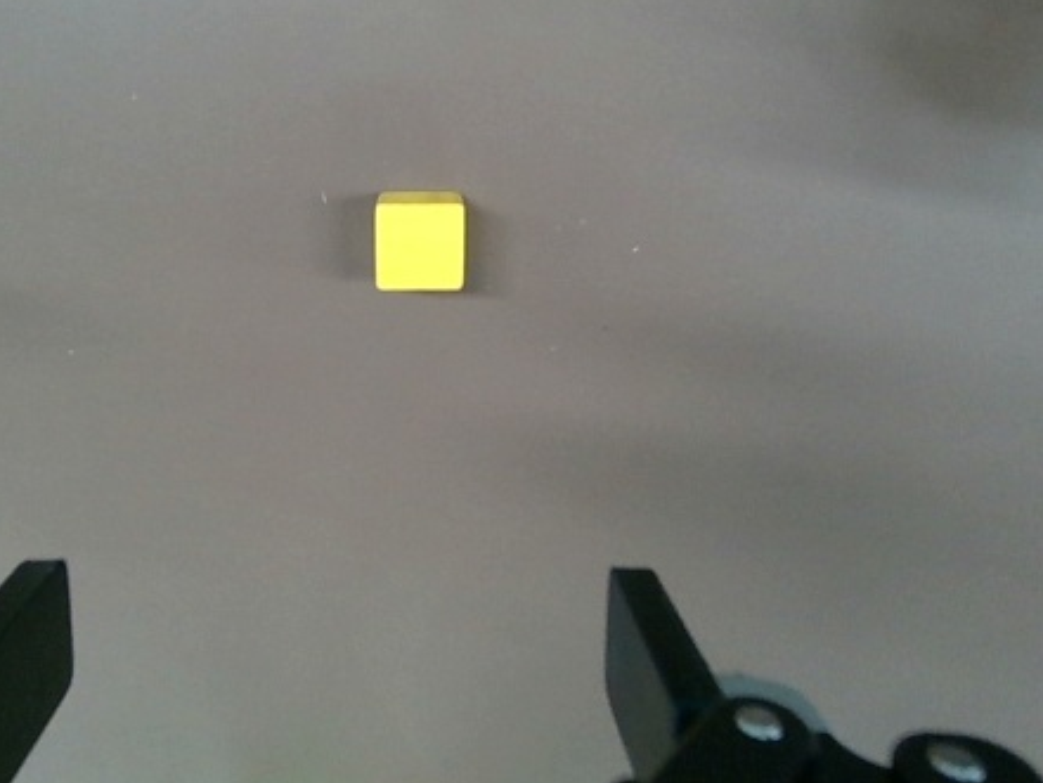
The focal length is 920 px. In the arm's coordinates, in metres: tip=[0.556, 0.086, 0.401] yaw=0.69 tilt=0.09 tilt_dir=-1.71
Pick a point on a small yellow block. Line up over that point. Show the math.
Small yellow block: pixel (419, 242)
Going straight down, the gripper lands at: (424, 251)
Gap right in the image: about -0.003 m
Gap up in the image: about 0.005 m
Image right, in the arm's axes = (cos(yaw), sin(yaw)) = (cos(0.69), sin(0.69)) = (0.771, 0.637)
Image up, in the arm's axes = (-sin(yaw), cos(yaw)) = (-0.637, 0.771)
Move = gap right * image right + gap up * image up = -0.003 * (0.771, 0.637) + 0.005 * (-0.637, 0.771) = (-0.005, 0.002) m
New position = tip + move = (0.556, 0.086) + (-0.005, 0.002) = (0.551, 0.088) m
Distance to move = sqrt((-0.005)^2 + 0.002^2) = 0.005 m
Lined up already (within 0.02 m)? 0.005 < 0.02, so yes
